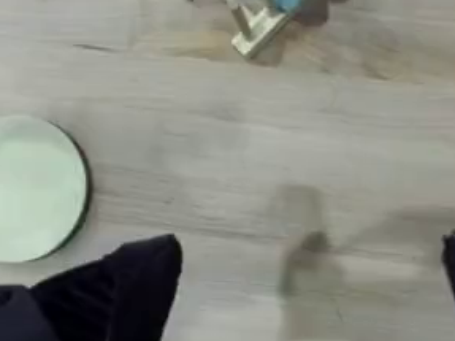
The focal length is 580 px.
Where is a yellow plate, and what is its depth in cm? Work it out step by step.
Location: (18, 183)
Edges: (15, 116), (15, 260)
Size in pixels = 260 - 116 = 144 px
Actual size ≈ 11.4 cm
Distance = focal length · actual size / size in pixels = 580 · 11.4 / 144 = 45.9 cm
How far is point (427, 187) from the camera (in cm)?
43.6
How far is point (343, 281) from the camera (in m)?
0.43
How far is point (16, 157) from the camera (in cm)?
45.7
